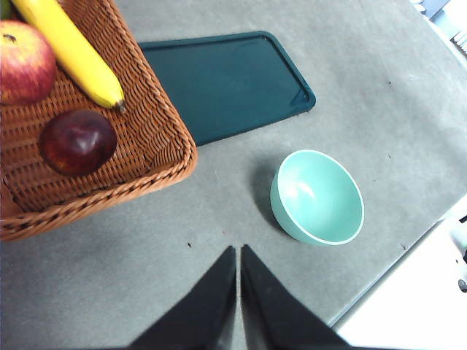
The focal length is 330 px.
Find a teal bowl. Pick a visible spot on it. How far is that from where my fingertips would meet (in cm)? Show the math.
Where the fingertips would meet: pixel (241, 254), depth ≈ 12.3 cm
Teal bowl: pixel (319, 197), depth ≈ 45.1 cm
Ahead = object depth - fingertip depth = 45.1 - 12.3 = 32.8 cm
Right of the fingertips ≈ 10.8 cm
Down from the fingertips ≈ 0.1 cm
Total distance = √(ahead² + right² + down²) = √(32.8² + 10.8² + 0.1²) = 34.5 cm
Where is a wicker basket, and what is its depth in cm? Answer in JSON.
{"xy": [157, 127], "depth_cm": 35.3}
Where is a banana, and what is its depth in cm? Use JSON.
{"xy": [74, 51], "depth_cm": 34.2}
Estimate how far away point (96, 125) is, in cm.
29.4
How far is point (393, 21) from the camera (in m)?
0.813
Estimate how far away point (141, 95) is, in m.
0.360
